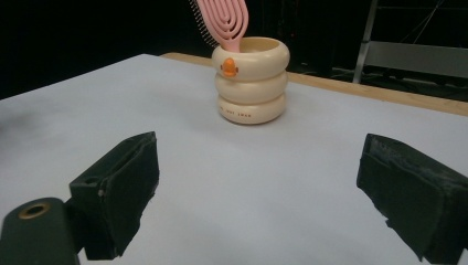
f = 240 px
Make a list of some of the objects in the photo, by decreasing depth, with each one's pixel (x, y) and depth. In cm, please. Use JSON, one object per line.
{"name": "gray metal frame", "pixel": [415, 57], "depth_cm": 137.1}
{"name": "pink hair brush", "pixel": [223, 22], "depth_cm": 30.1}
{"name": "cream ribbed cup", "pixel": [251, 84], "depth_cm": 29.8}

